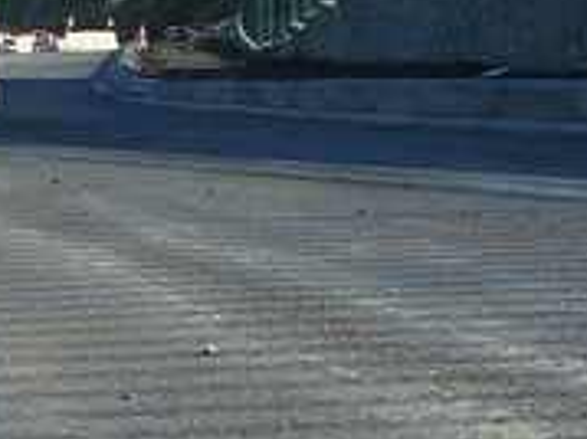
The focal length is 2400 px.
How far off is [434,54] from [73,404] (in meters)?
20.8

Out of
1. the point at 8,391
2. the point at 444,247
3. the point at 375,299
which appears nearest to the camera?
the point at 8,391

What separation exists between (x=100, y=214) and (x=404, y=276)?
7.46 ft

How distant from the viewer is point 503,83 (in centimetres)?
1497

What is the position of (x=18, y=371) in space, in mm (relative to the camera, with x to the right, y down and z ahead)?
(-508, 285, 4460)

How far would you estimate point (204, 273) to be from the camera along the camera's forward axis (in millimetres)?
6081

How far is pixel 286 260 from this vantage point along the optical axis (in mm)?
6382

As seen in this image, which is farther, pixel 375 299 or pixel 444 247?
pixel 444 247

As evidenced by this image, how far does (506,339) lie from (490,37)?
1816 cm

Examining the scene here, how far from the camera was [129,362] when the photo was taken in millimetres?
4570

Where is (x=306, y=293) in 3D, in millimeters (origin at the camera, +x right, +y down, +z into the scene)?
(26, 170, 5624)

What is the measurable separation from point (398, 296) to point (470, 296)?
0.52 feet

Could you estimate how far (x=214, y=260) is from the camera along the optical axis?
6.41m

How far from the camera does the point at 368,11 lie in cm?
2763

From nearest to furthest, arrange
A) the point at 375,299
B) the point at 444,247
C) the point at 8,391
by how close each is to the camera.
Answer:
the point at 8,391 < the point at 375,299 < the point at 444,247

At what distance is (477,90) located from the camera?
1520 cm

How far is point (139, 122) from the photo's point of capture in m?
15.8

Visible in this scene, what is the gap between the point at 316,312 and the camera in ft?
17.3

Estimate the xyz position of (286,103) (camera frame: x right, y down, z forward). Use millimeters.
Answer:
(-63, -913, 19124)

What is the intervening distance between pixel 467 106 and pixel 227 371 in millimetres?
11110

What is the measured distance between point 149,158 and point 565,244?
4.67 meters

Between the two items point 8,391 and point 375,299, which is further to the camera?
point 375,299
